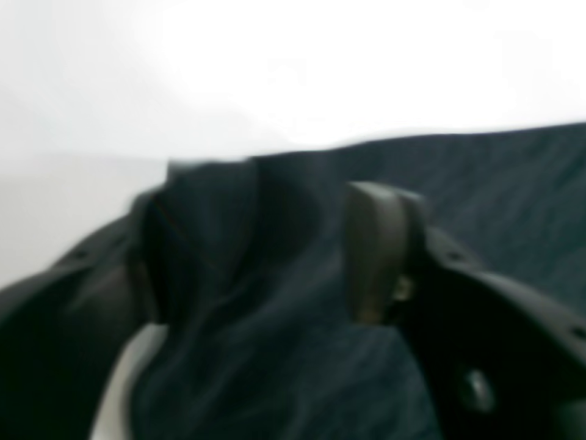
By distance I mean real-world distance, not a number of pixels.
Euclidean the spot at (x=149, y=137)–the spot at (x=54, y=113) = 28 mm.
est. distance the spot at (x=227, y=35) to the spot at (x=152, y=54) = 25 mm.
the spot at (x=227, y=35) camera range = 108 mm.
the spot at (x=54, y=113) camera depth = 96 mm.
depth at the spot at (x=149, y=137) = 104 mm.
